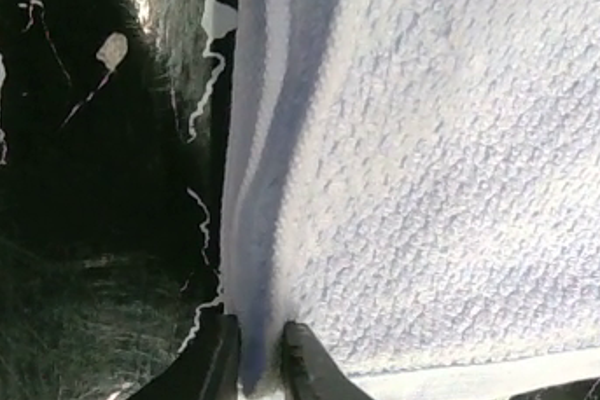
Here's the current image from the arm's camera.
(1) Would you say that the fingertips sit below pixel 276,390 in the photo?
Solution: no
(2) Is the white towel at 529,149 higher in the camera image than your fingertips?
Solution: yes
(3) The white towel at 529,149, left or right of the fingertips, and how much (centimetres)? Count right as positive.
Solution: 5.7
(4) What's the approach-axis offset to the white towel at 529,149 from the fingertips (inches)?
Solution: 1.1
